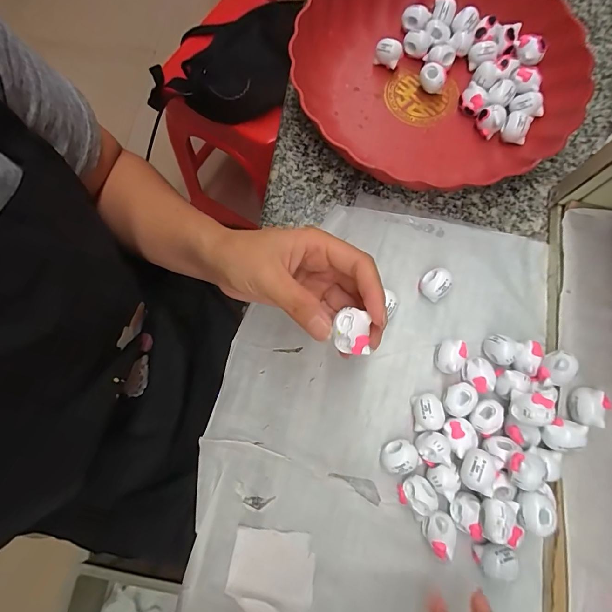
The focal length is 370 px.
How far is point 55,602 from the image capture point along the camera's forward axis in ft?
2.378

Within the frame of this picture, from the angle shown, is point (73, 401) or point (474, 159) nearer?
point (73, 401)

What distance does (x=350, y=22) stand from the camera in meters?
0.356

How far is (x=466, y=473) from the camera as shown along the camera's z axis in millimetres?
247

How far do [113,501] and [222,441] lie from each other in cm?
16.8

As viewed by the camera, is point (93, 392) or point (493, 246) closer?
point (93, 392)

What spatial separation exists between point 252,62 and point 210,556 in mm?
714

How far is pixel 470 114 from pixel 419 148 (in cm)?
5.9

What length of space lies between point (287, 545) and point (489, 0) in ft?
1.617

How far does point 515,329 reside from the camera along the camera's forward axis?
295 millimetres

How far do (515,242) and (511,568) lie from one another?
230mm

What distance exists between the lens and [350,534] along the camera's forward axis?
0.261m

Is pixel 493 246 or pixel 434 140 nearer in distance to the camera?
pixel 493 246

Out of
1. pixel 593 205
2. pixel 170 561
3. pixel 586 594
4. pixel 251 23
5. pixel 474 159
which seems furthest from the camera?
pixel 251 23

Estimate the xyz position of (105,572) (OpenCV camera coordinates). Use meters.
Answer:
(-0.414, 0.550, 0.781)

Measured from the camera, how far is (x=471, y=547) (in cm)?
25.9

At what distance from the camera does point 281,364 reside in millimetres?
292

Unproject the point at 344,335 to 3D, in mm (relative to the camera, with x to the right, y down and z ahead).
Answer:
(21, 16, 203)

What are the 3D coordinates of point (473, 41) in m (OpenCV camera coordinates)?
(0.160, -0.253, 0.345)

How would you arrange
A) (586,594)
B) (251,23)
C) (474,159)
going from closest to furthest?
(586,594)
(474,159)
(251,23)

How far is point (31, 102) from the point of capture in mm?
224

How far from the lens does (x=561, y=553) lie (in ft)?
0.816

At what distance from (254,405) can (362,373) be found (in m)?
0.086
